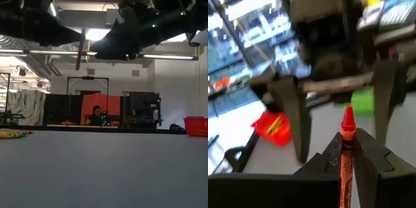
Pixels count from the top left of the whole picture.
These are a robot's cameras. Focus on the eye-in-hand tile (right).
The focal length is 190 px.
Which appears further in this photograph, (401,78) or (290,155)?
(290,155)

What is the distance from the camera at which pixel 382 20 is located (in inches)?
37.69

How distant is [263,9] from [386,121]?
332.2cm

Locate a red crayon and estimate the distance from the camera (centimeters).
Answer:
(345, 147), 8.9 centimeters

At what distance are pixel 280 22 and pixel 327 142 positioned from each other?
3.046 m

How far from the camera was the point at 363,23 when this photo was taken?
89.9 cm

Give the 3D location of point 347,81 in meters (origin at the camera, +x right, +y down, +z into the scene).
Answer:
(0.037, -0.024, 0.192)

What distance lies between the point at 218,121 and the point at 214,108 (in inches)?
9.41

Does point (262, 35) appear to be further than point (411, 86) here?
Yes

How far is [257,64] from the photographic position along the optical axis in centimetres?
330.1

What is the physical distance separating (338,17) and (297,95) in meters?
0.081

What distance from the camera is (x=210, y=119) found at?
3.702 metres

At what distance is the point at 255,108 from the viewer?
11.319 feet

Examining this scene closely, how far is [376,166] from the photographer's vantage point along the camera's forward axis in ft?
0.201

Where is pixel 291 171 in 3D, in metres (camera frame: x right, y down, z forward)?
(-0.047, 0.156, 0.431)

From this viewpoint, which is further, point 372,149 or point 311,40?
point 311,40

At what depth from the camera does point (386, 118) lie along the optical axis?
5.66 inches

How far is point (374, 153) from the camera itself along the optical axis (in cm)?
7.1
